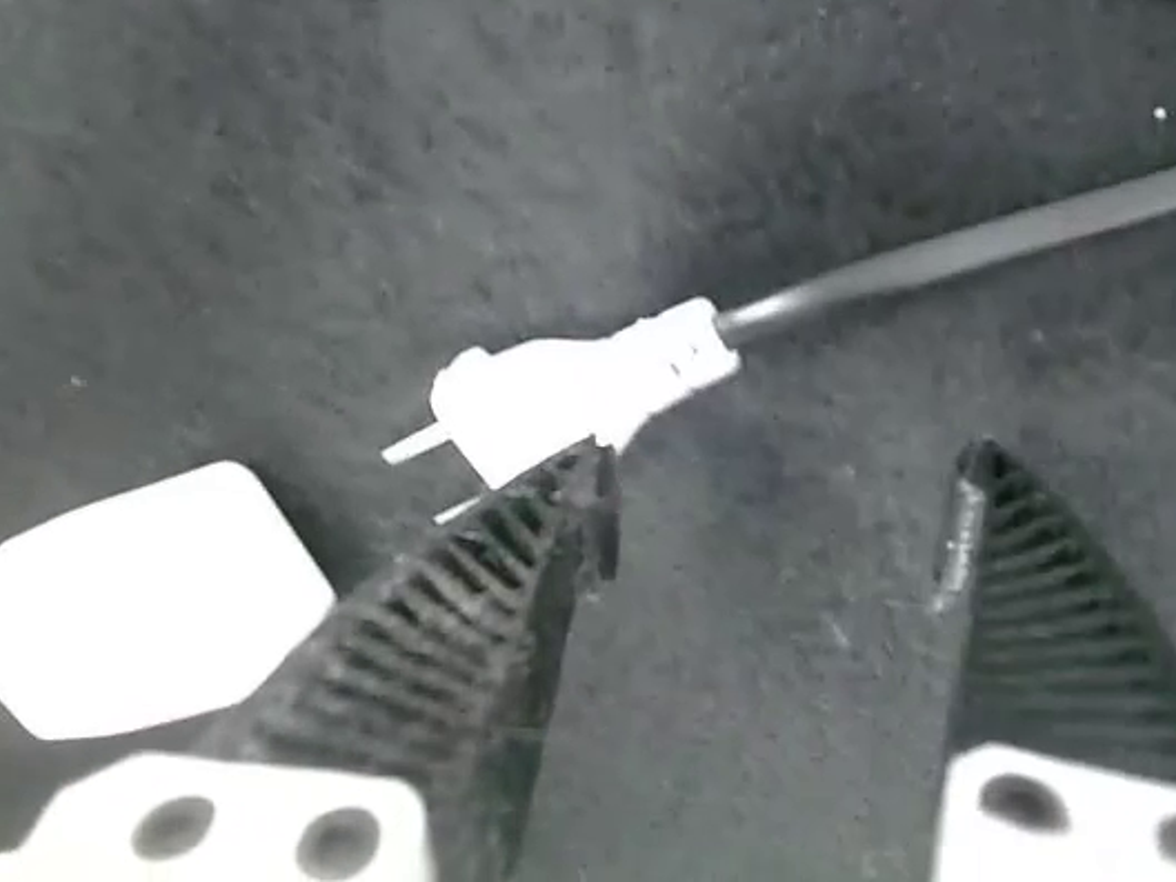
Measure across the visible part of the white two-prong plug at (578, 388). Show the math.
True size ≈ 5.1 cm
Edges: (393, 445), (725, 344)
Size in pixels = sqrt((725 - 393)^2 + (445 - 344)^2) = 347 px
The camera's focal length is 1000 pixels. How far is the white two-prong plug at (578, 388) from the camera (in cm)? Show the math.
Distance from the camera = focal length * true size / size in pixels = 1000 * 5.1 / 347 = 14.7 cm
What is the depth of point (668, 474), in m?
0.14
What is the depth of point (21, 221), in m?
0.13
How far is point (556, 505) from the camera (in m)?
0.11
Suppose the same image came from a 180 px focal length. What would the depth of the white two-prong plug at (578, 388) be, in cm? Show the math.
Distance from the camera = focal length * true size / size in pixels = 180 * 5.1 / 347 = 2.6 cm
